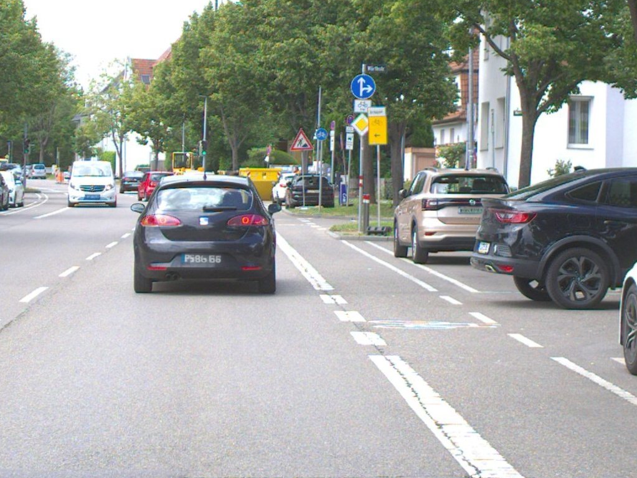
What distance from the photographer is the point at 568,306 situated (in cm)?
2423

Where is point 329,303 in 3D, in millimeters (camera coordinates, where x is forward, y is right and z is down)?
(24121, 121, 716)

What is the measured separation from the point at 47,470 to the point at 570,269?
44.6 ft

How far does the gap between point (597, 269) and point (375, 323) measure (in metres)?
3.74

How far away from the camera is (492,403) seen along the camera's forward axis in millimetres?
14109

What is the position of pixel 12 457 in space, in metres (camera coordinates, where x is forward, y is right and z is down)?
(11.08, -1.59, 1.13)

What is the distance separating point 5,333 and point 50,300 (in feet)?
15.8

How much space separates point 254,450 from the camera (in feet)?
37.4

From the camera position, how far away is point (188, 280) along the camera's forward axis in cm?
2504

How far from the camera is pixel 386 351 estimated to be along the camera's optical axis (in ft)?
58.8

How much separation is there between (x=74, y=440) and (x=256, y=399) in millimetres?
2462

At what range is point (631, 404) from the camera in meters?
14.0

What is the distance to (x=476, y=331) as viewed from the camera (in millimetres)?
20142

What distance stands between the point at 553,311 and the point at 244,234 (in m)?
3.85

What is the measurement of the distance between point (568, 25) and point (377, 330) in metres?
24.2

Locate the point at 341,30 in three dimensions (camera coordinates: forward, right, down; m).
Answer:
(68.65, 0.75, -6.64)

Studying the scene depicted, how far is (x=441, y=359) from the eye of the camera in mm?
17157

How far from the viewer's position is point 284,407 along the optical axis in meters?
13.5
